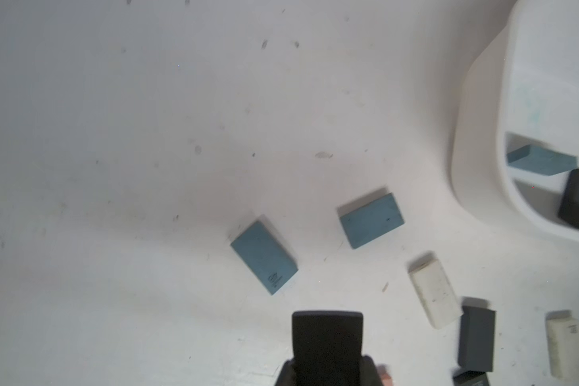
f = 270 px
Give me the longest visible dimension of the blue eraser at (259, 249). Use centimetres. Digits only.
4.3
